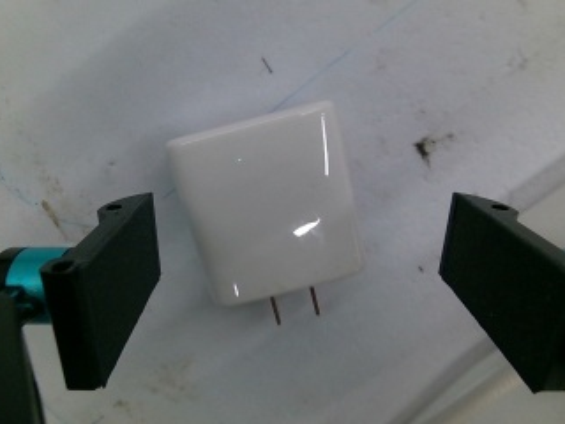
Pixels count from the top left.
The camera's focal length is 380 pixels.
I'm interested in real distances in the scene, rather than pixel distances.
Between pixel (4, 320) and pixel (336, 62), how far is it? Tell me briefly.
Answer:
Around 106 mm, point to point.
Say the depth of the glossy white charger plug at (265, 202). Answer in a sentence.
Answer:
The camera is 120 mm from the glossy white charger plug at (265, 202).
What depth would a depth sensor at the camera report for pixel (113, 30)? Answer in a sentence.
Answer:
It's about 111 mm away.
Check the photo: how much farther is pixel (553, 241) than pixel (4, 320)? Answer in a sentence.
Answer:
Pixel (553, 241) is farther by 80 mm.
Estimate the camera's range to pixel (239, 249). Tell me briefly.
Answer:
123 mm from the camera.
How far is pixel (535, 94) from me, looking through this camera? Tell me briefly.
Answer:
Roughly 126 mm.
What is the distance between the camera and pixel (336, 62)? Tell me briefly.
Answer:
118 mm, roughly.
